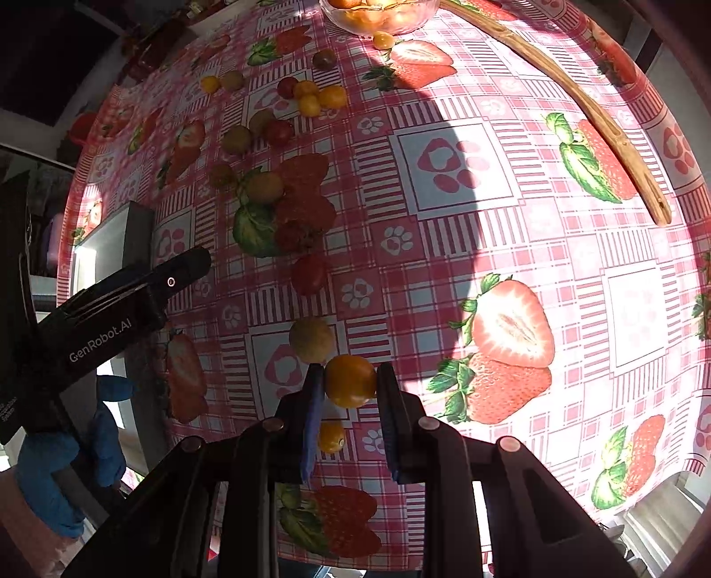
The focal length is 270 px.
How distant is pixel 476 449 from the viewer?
65mm

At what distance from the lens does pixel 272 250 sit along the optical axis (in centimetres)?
18.3

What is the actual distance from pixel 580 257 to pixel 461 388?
11.5 cm

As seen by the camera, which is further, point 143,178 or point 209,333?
point 143,178

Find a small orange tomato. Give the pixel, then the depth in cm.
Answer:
(331, 438), 14.9 cm

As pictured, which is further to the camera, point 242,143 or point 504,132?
point 242,143

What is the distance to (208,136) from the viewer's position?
0.217m

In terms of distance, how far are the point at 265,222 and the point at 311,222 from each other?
38 mm

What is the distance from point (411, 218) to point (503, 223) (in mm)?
58

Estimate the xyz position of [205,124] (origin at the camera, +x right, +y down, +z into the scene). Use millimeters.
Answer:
(-157, -196, 222)

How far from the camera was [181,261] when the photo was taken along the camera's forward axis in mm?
127

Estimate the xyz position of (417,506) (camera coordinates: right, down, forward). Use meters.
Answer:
(0.046, 0.138, 0.144)

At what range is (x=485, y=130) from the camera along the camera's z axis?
0.476ft

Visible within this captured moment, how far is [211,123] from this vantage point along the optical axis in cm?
21.9

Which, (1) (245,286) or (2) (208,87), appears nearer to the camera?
(1) (245,286)

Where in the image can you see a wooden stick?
(604, 122)

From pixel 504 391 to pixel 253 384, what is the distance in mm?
166

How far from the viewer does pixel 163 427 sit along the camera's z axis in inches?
8.31

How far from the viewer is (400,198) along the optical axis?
0.526ft

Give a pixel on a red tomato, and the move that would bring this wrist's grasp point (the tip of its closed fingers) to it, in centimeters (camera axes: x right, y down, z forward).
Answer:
(309,274), offset (-2.4, -5.4, 2.9)

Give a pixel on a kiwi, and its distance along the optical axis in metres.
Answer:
(312, 340), 0.150 metres
